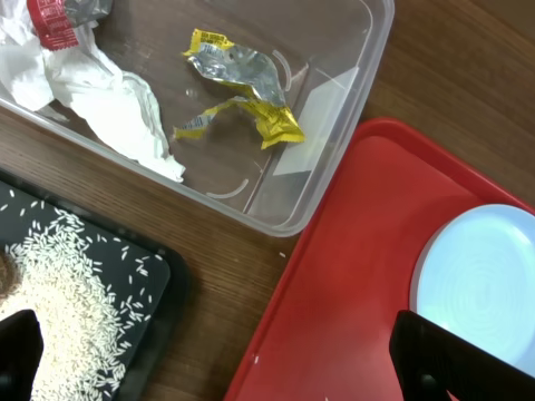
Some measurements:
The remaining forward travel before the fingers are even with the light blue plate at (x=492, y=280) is 215 mm.
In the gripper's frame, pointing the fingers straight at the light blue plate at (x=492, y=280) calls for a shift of 271 mm right and 154 mm down.
